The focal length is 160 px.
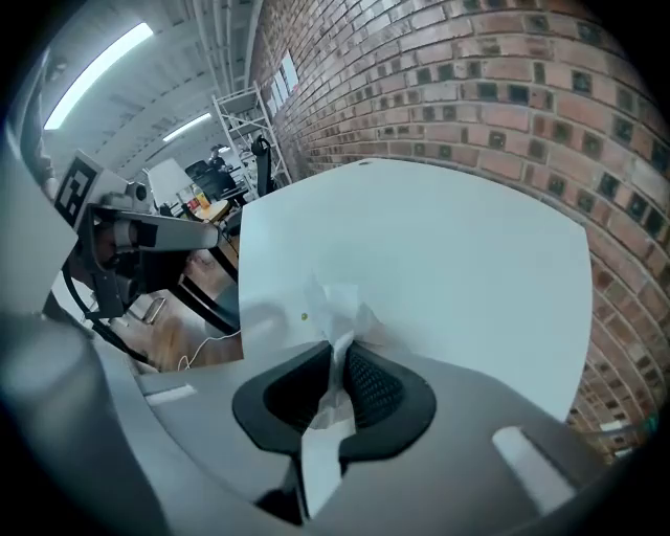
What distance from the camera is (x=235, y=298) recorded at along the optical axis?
1.228 metres

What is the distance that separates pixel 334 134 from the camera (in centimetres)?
77.4

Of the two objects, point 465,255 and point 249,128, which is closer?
point 465,255

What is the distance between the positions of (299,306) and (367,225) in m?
0.158

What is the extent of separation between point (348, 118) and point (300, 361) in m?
0.940

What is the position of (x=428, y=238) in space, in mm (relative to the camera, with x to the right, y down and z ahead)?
(122, -34, 192)

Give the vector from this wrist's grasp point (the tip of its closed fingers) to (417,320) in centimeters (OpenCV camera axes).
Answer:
(7.6, -0.3, 1.7)

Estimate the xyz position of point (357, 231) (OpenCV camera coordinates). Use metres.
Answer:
(0.031, -0.049, 0.234)

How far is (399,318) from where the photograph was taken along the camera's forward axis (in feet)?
0.425

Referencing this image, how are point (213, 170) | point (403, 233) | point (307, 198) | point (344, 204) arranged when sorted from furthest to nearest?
point (213, 170), point (307, 198), point (344, 204), point (403, 233)

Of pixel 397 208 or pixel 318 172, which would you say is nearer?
pixel 397 208

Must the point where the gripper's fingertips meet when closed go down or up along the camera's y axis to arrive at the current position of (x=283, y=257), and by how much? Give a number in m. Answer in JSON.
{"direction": "up", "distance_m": 0.063}

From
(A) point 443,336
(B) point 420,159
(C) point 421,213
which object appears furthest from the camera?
(B) point 420,159

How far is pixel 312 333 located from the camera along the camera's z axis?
0.137 metres

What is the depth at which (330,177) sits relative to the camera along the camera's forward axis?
505mm

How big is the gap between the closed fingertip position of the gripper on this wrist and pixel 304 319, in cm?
5.0

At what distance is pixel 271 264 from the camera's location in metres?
0.225

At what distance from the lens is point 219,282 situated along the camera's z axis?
153.2 cm

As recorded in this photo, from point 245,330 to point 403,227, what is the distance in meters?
0.245

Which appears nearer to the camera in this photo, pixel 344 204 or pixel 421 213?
pixel 421 213

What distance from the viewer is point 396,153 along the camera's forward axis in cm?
52.1

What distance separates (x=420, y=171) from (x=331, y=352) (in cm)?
50.7

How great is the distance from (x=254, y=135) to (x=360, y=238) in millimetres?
3003

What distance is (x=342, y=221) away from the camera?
0.265 m

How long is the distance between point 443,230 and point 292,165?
2.196 metres

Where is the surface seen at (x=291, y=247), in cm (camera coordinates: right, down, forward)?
(-7.3, -2.6, 24.5)

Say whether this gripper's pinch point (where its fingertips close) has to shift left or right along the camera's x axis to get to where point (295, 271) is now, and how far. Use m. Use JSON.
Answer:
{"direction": "left", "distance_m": 0.047}
